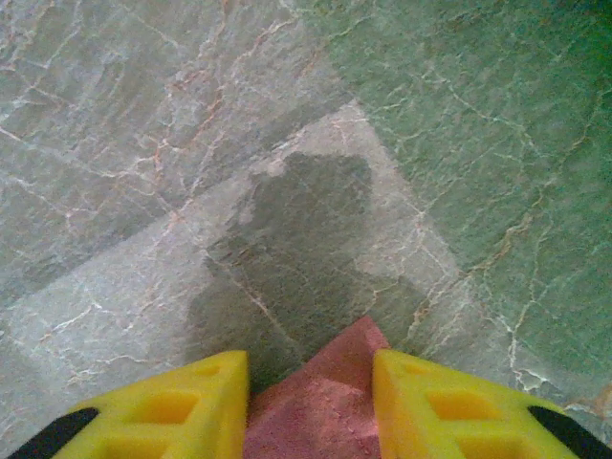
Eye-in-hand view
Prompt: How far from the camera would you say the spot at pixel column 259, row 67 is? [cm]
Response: ~9 centimetres

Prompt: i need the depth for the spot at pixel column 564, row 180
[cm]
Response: ~9 centimetres

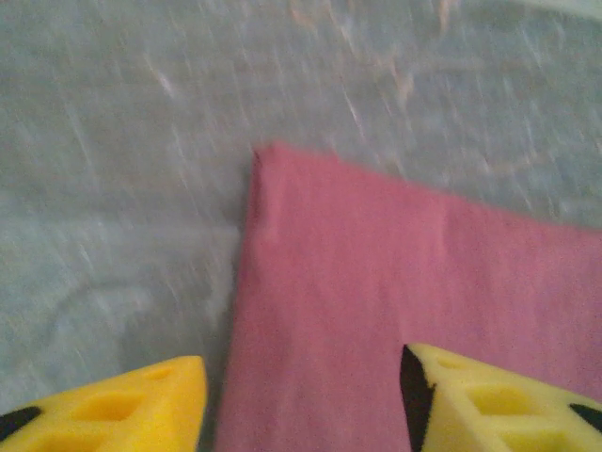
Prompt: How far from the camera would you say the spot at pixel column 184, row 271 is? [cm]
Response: ~17 centimetres

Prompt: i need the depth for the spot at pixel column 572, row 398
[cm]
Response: ~6 centimetres

